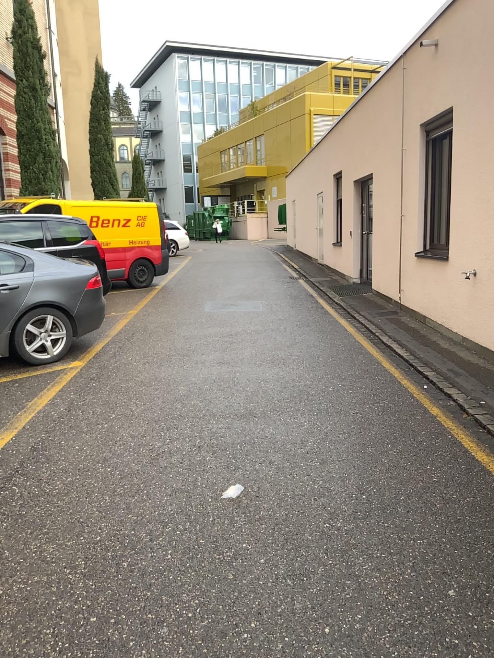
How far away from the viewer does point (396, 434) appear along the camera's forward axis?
3936 mm

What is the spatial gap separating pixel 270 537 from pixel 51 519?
1.15 metres

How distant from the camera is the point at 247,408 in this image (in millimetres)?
4398

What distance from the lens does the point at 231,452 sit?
3639 mm

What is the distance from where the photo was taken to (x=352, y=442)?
381 cm

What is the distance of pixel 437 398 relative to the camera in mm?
4691

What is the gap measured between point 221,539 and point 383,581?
78cm

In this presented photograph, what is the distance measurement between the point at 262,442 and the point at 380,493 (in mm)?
956

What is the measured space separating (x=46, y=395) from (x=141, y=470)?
5.54ft

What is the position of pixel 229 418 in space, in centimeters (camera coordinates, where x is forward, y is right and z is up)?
(419, -13, -74)

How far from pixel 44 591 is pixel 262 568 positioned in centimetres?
94

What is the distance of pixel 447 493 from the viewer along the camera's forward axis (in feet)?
10.2

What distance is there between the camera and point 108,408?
4410mm

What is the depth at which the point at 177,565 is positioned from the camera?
2488 mm

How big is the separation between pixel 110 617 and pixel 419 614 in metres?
1.23

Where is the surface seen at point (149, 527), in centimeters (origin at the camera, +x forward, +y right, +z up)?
(279, -49, -104)

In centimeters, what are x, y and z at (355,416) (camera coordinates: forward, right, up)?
(428, 85, -74)

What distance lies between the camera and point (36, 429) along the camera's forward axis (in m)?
4.06
